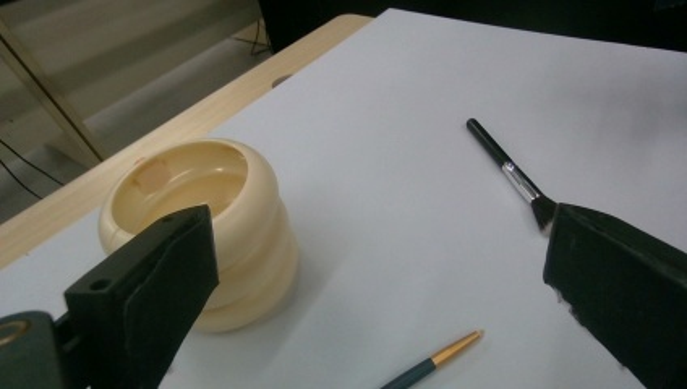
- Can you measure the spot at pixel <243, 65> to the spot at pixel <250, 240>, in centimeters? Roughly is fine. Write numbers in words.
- one hundred ninety-nine centimetres
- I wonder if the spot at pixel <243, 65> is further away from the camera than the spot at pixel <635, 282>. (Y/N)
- Y
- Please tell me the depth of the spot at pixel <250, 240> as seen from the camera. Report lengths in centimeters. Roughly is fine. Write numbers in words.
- nineteen centimetres
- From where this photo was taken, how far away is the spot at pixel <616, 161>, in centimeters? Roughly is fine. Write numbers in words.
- thirty-two centimetres
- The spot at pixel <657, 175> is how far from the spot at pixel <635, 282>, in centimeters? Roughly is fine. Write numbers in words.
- thirty-two centimetres
